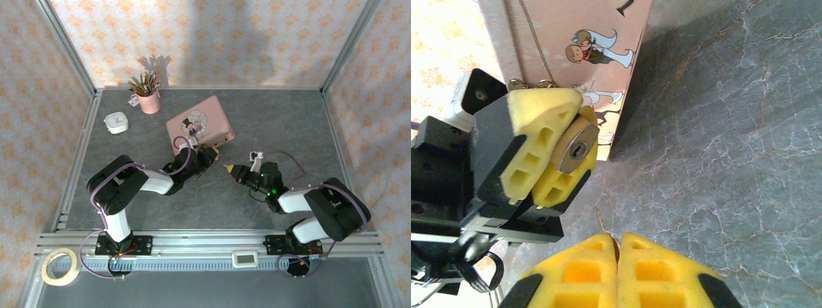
<question>Distance of pixel (x=680, y=197) from the lens?</question>
<answer>Depth: 0.181 m.</answer>
<question>Distance of the tin at (x=572, y=26) from the lens?</question>
<answer>Depth: 0.126 m.</answer>
<question>Distance of the padlock at (x=576, y=149) from the lens?</question>
<answer>Depth: 0.128 m.</answer>
<question>Distance of pixel (x=641, y=132) from the lens?</question>
<answer>Depth: 0.247 m.</answer>
<question>Distance of pixel (x=570, y=178) from the lens?</question>
<answer>Depth: 0.149 m.</answer>
<question>Distance of pixel (x=724, y=26) from the lens?</question>
<answer>Depth: 0.190 m.</answer>
